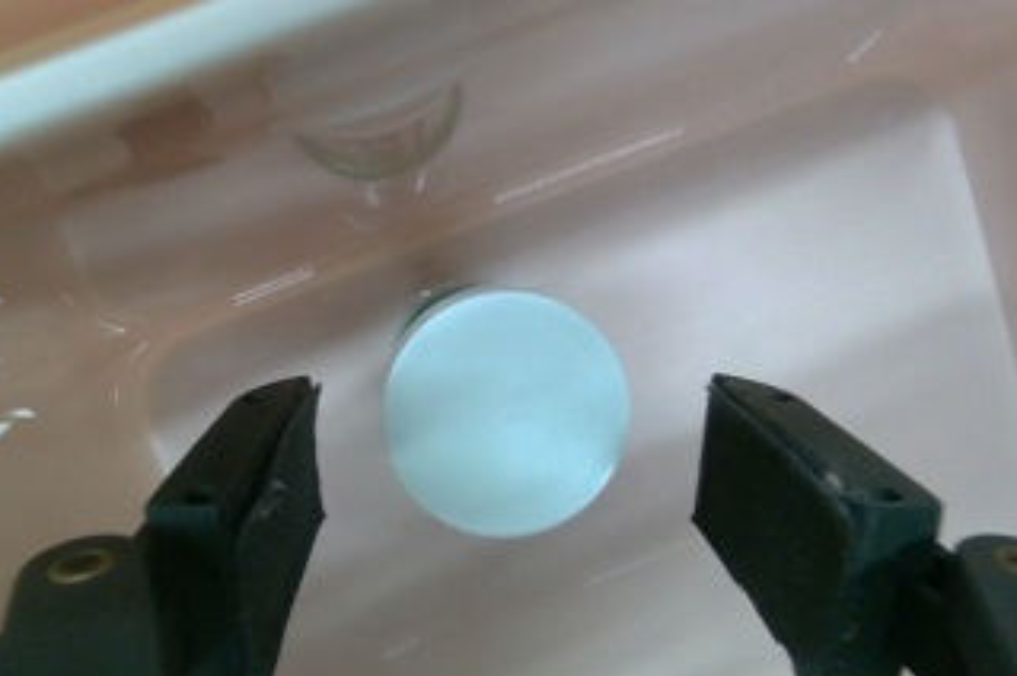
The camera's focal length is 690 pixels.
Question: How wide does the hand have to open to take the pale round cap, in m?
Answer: around 0.039m

